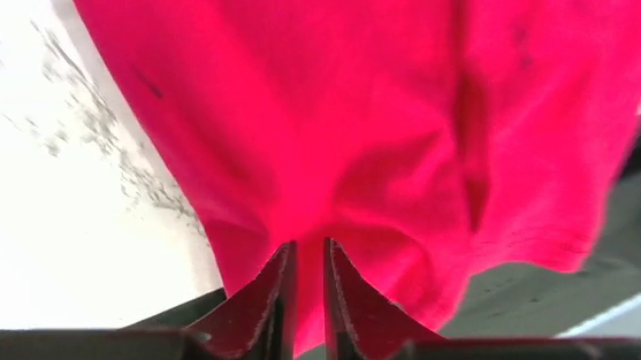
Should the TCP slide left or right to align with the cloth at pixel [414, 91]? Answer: right
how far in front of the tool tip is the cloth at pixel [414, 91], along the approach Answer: about 2.1in
